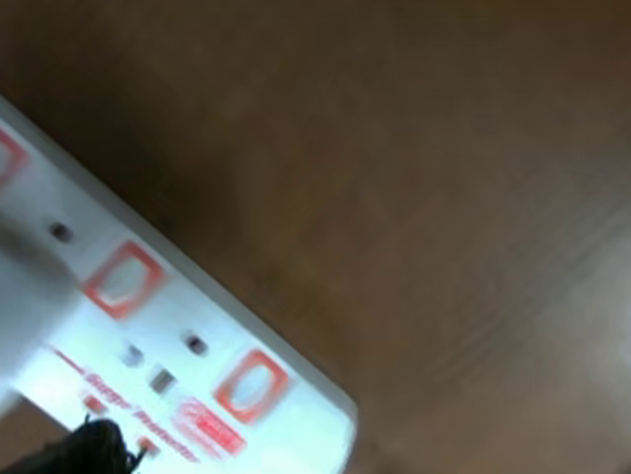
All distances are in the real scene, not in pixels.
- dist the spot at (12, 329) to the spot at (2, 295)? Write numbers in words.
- One centimetre.
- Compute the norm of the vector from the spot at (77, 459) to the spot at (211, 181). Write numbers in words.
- Thirteen centimetres.
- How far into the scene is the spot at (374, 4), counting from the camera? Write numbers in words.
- Nineteen centimetres.
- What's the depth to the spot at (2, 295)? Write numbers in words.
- Fifteen centimetres.
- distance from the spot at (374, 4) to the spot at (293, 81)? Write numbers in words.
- Four centimetres.
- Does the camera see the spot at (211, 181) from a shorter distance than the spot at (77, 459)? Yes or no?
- No.
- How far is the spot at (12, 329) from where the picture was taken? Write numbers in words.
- Sixteen centimetres.
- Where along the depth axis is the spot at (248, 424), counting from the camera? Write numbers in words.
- Nineteen centimetres.
